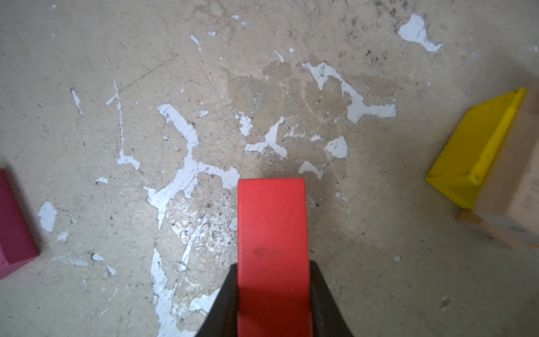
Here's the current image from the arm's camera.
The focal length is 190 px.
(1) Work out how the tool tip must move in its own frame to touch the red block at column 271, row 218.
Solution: Estimate: 0.2 centimetres to the right, 3.5 centimetres up and 0.1 centimetres back.
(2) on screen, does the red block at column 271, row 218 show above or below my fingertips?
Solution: In the photo, the red block at column 271, row 218 is above the fingertips.
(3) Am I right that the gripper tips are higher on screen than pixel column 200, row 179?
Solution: No.
